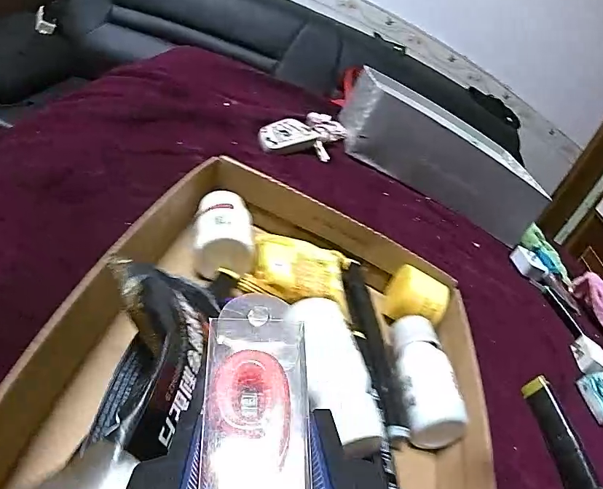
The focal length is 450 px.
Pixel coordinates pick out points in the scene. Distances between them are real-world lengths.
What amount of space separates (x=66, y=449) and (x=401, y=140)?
490 millimetres

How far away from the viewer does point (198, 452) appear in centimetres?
9.4

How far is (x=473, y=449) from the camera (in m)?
0.206

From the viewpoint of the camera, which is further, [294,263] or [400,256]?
[400,256]

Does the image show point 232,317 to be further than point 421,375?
No

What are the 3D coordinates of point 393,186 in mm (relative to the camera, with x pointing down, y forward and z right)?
(-73, 539, 113)

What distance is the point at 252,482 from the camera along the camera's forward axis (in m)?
0.095

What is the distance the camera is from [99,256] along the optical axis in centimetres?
22.1

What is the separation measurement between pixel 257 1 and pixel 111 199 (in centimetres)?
136.2

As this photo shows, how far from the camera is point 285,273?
0.240 meters

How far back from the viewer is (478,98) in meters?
1.616

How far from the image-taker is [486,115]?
5.203ft

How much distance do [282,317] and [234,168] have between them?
7.32 inches

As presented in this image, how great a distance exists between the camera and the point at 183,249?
25.7 centimetres

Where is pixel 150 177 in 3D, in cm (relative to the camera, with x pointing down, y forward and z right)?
(-5.0, 30.5, -10.6)

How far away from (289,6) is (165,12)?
1.369ft

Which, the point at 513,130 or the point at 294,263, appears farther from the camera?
the point at 513,130
